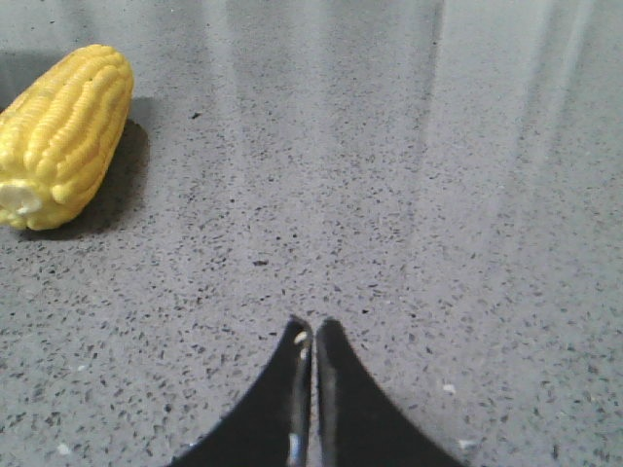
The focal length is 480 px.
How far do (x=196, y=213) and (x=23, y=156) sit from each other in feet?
0.24

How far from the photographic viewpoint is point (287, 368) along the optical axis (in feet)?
0.29

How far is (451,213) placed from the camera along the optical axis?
8.95 inches

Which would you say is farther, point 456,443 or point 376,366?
point 376,366

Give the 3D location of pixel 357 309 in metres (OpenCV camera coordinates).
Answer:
(0.016, 0.033, 0.180)

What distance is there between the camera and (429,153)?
0.27 meters

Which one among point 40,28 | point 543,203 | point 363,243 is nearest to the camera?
point 363,243

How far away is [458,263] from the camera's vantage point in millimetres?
200

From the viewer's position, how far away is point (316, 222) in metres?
0.22

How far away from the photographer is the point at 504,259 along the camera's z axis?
0.660 feet

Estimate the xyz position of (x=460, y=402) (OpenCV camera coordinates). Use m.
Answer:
(0.045, 0.056, 0.149)

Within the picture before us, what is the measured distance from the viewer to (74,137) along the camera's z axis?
0.21m

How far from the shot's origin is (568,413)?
0.15 meters

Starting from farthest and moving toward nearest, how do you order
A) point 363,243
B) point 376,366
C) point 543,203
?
point 543,203, point 363,243, point 376,366

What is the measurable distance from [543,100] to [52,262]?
0.32 m

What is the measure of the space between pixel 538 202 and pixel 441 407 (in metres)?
0.13

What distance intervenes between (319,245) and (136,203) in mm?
96

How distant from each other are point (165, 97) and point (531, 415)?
0.30 m

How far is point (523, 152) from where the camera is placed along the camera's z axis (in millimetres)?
274

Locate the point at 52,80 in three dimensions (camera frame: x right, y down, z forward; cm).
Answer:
(-13.2, -7.2, 24.2)

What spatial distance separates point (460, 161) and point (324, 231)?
0.10 m

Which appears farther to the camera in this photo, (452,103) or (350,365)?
(452,103)

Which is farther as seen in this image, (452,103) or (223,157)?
(452,103)
